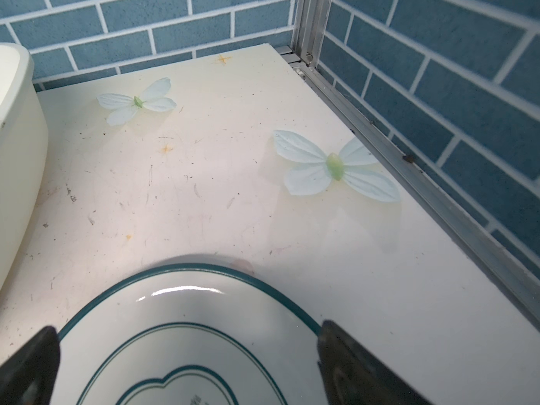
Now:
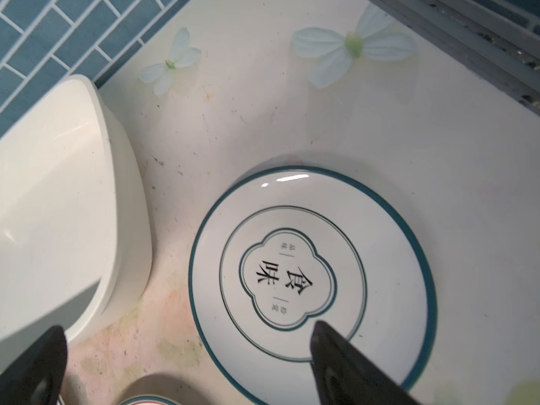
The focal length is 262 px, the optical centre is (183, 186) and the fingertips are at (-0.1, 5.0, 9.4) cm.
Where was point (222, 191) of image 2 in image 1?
[136, 269]
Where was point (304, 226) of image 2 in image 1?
[235, 378]
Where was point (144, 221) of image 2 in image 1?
[2, 268]
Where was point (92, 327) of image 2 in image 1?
out of view
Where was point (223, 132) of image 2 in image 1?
[167, 194]
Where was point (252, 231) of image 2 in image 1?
[156, 353]
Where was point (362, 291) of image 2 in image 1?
out of view
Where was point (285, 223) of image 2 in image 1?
[209, 360]
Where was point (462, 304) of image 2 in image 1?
out of view
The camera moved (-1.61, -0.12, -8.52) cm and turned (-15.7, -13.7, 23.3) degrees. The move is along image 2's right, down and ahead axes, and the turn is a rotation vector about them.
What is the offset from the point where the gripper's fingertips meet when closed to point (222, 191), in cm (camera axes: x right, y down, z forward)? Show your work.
Same point in image 1: (136, 269)
Lens distortion: small
Corrected for the turn = (136, 269) rotated by (15.7, 13.7, -23.3) degrees = (219, 195)
Parallax in y = 195 - 191 = 4 px, too small to triangulate
Depth ≈ 28.6 cm
Right of the camera = (x - centre x) · depth / focal length = (222 - 183) · 28.6 / 262 = 4.3 cm
Down from the camera = (y - centre y) · depth / focal length = (191 - 186) · 28.6 / 262 = 0.5 cm
Offset = (right, down, depth) - fingertips = (4.3, 0.5, 28.6) - (-0.1, 5.0, 9.4) = (4.4, -4.5, 19.2) cm
Is that point where the fingertips would close? no
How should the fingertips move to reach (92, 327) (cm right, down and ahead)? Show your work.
Same point in image 1: out of view, so can't triangulate
Depth ≈ 23.1 cm
Right of the camera ≈ -8.1 cm
Down from the camera ≈ 11.6 cm
Offset = (right, down, depth) - fingertips = (-8.1, 11.6, 23.1) - (-0.1, 5.0, 9.4) = (-8.0, 6.6, 13.7) cm
Is that point where the fingertips would close? no
